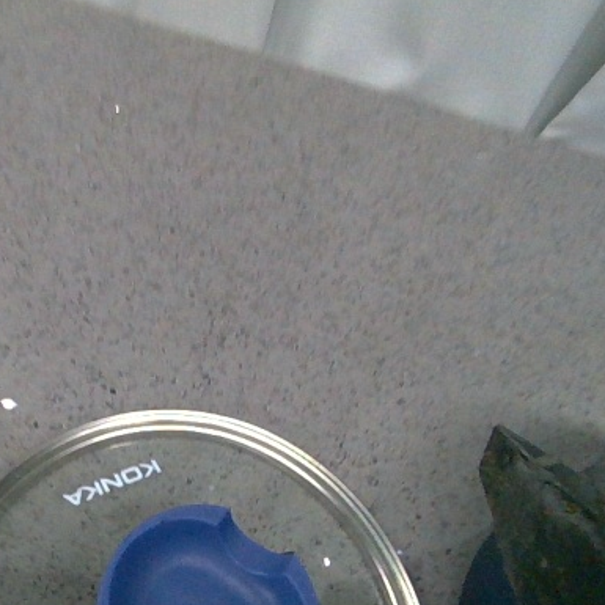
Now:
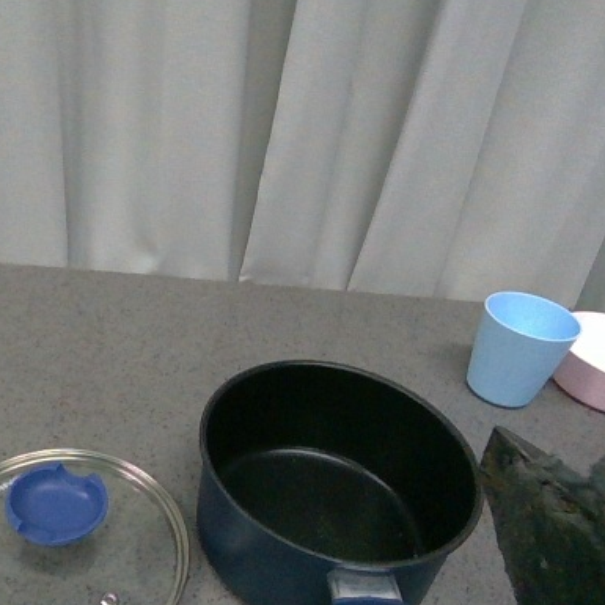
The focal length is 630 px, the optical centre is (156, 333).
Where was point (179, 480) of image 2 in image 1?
[420, 527]
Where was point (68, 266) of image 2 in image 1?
[263, 51]
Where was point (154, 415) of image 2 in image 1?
[384, 373]
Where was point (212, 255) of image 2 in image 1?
[516, 83]
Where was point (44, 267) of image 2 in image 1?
[225, 47]
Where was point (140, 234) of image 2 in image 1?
[403, 19]
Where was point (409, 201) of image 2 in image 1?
out of view
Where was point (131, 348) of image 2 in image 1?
[352, 224]
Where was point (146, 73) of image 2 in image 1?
out of view
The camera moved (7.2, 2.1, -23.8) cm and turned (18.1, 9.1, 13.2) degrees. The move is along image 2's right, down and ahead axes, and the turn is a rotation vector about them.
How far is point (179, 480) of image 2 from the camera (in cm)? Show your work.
In image 1: (420, 527)
Lens distortion: small
Without the rotation = (420, 527) rotated by (-18.1, -9.1, -13.2) degrees = (401, 690)
Disparity in x = 401 − 179 = 222 px
Pixels from centre = 401 − 156 = 245 px
Depth = (focal length × move right − pixels from centre × move ahead) / disparity = (630 × 7.2 − 245 × (-23.8)) / 222 = (4536 − (-5831)) / 222 = 10367 / 222 = 46.7 cm
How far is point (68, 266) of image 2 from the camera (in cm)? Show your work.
In image 1: (263, 51)
Lens distortion: small
Without the rotation = (263, 51) rotated by (-18.1, -9.1, -13.2) degrees = (118, 263)
Disparity in x = 118 − 68 = 50 px
Pixels from centre = 118 − 156 = -38 px
Depth = (focal length × move right − pixels from centre × move ahead) / disparity = (630 × 7.2 − (-38) × (-23.8)) / 50 = (4536 − 904.4) / 50 = 3631.6 / 50 = 72.6 cm
